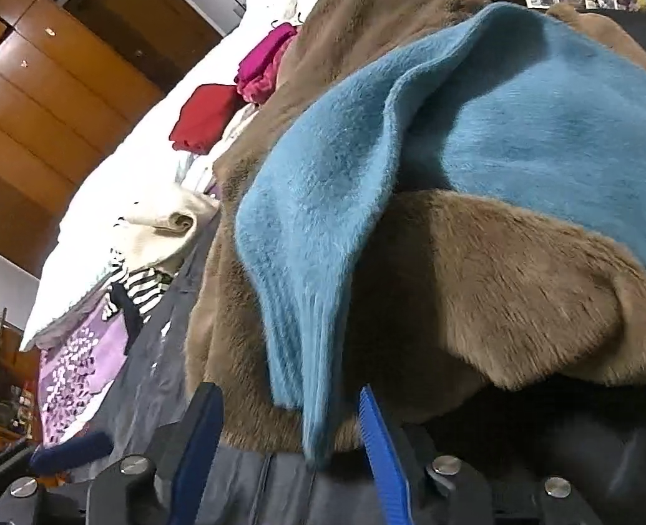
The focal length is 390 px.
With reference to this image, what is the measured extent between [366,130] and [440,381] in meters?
0.091

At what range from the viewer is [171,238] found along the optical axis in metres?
0.833

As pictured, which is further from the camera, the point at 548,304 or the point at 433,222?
the point at 433,222

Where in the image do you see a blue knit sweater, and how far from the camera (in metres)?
(534, 120), 0.113 metres

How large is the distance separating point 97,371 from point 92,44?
2.855 m

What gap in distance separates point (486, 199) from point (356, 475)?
0.473ft

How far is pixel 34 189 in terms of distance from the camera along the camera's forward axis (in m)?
2.660

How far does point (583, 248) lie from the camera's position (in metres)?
0.091

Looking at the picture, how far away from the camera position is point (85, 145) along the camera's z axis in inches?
107.73

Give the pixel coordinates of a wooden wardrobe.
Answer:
[34, 90]

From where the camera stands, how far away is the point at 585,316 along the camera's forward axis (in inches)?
3.43

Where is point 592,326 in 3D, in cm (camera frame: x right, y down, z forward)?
(7.5, 1.6, 8.5)

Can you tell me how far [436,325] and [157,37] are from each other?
13.674ft

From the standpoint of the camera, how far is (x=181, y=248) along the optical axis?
2.677 feet

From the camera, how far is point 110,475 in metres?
0.065

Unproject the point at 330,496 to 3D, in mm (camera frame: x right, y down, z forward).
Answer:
(6, 120, 172)

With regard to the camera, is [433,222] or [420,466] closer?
[420,466]

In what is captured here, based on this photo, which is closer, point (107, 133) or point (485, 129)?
point (485, 129)

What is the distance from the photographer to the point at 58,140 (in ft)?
8.486
